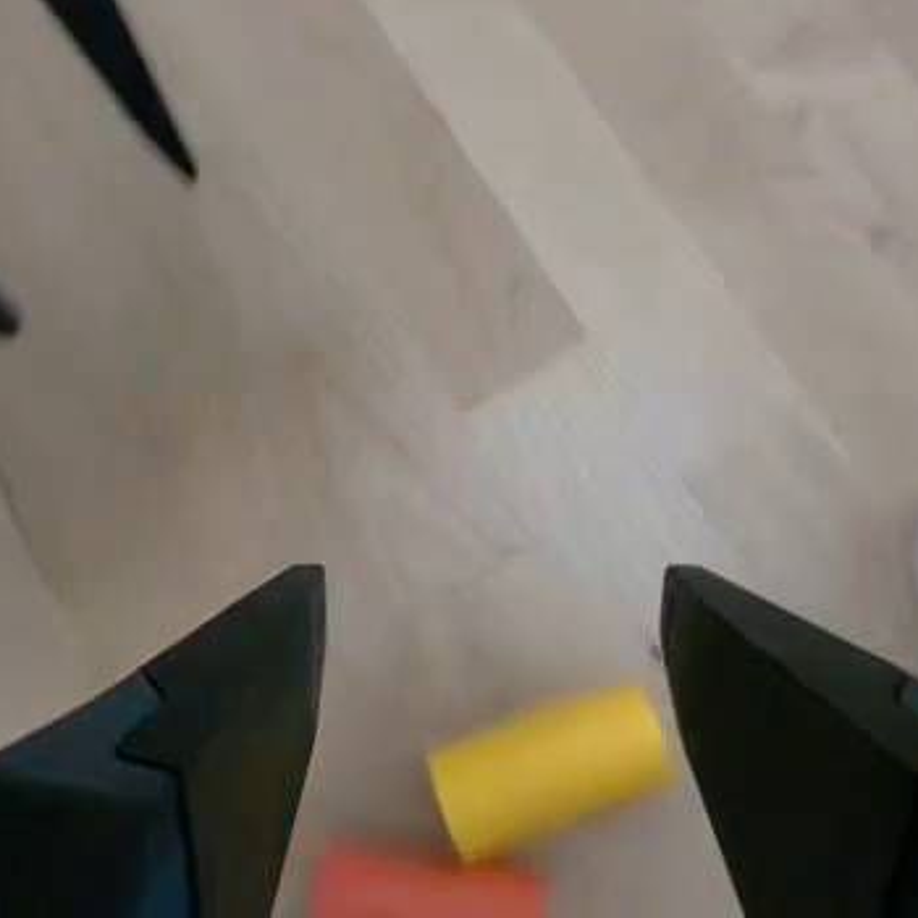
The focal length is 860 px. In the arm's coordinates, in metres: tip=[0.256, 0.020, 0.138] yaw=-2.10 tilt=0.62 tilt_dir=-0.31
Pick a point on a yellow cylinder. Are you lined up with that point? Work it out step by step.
Yellow cylinder: pixel (549, 767)
Spot straight below the gripper: (529, 634)
Gap right in the image ~ 0.005 m
Gap up in the image ~ -0.034 m
Image right, in the arm's axes = (cos(yaw), sin(yaw)) = (cos(-2.10), sin(-2.10)) = (-0.505, -0.863)
Image up, in the arm's axes = (-sin(yaw), cos(yaw)) = (0.863, -0.505)
Move = gap right * image right + gap up * image up = 0.005 * (-0.505, -0.863) + (-0.034) * (0.863, -0.505) = (-0.032, 0.013) m
Target = tip + move = (0.256, 0.020) + (-0.032, 0.013) = (0.224, 0.033) m
Length of the move = sqrt((-0.032)**2 + 0.013**2) = 0.035 m
Lined up (within 0.02 m)? 0.035 >= 0.02, so no
